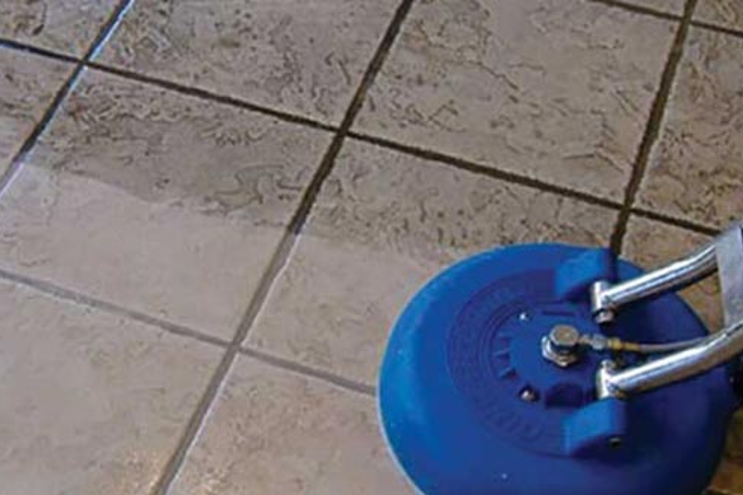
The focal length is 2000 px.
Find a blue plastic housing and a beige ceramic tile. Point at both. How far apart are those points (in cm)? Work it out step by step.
Blue plastic housing: at (540, 407), depth ~ 197.6 cm
Beige ceramic tile: at (397, 250), depth ~ 220.1 cm
Difference in the image plane ~ 21.1 cm
Depth difference = 220.1 - 197.6 = 22.5 cm
Straight-line distance = sqrt(difference in the image plane**2 + depth difference**2) = sqrt(21.1**2 + 22.5**2) = 30.8 cm
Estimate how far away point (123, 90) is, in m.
2.35
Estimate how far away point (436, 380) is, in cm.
200.6
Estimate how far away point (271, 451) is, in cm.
206.2
